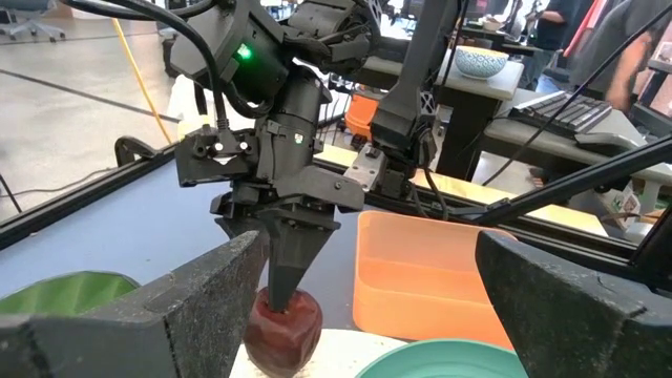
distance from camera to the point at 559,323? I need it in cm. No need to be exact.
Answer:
I'd estimate 7 centimetres.
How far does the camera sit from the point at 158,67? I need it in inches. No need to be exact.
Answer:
It's 160 inches away.
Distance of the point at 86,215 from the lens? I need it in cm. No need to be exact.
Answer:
Estimated at 43 centimetres.
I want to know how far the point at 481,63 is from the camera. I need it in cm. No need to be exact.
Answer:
Depth: 74 centimetres.
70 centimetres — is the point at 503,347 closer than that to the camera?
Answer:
yes
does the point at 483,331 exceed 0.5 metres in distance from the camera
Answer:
no
